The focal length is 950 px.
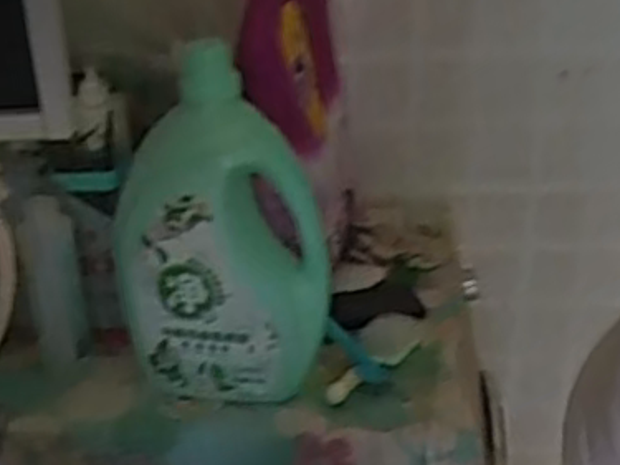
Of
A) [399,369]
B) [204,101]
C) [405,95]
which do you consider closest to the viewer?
[204,101]

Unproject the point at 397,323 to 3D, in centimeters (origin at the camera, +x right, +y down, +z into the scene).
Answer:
(10.3, 10.9, 113.2)

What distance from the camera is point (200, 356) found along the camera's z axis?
100.5 cm

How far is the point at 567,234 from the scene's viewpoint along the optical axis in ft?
4.96

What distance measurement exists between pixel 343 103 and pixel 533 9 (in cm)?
27.3

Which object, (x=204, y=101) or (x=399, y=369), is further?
(x=399, y=369)

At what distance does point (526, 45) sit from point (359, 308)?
435 mm

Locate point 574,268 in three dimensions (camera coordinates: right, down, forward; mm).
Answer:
(410, 61, 1529)

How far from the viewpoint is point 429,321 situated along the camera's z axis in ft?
3.77

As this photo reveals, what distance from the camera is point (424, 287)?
50.13 inches

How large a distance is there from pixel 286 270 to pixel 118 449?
268mm

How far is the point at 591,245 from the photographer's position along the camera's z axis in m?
1.51

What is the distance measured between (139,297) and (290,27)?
0.38 metres

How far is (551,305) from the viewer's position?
1.54 m

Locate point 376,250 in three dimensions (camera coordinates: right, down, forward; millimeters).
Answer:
(86, 26, 1278)

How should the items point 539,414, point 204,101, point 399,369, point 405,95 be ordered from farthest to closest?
point 539,414 → point 405,95 → point 399,369 → point 204,101

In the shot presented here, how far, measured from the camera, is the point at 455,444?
0.96 metres

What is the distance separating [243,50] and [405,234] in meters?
0.42

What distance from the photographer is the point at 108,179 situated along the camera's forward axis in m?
1.08

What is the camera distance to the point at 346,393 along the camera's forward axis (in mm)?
1010

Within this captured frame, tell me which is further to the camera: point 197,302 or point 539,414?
point 539,414

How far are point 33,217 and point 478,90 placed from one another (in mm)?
656

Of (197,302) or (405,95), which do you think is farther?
(405,95)
